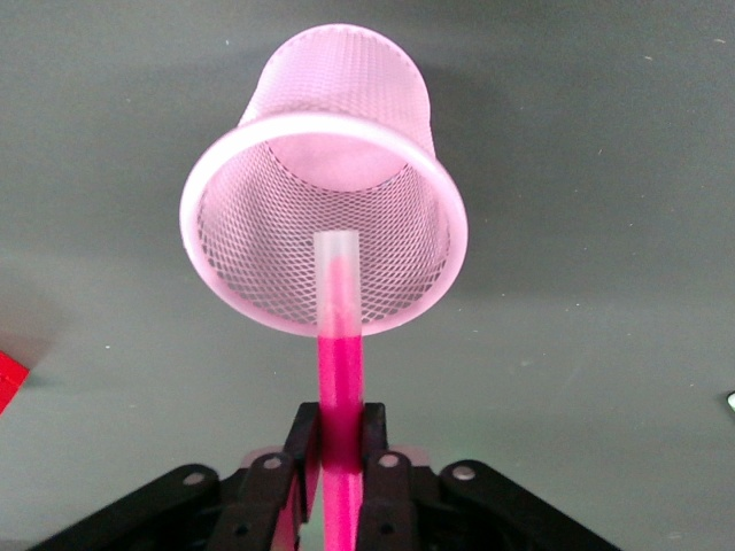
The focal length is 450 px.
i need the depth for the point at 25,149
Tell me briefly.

Seen from the camera, the point at 25,149 lies at a depth of 8.8 inches.

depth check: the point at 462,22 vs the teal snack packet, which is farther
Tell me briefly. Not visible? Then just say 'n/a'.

n/a

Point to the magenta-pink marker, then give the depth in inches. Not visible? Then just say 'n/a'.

342,356, 5.7 inches

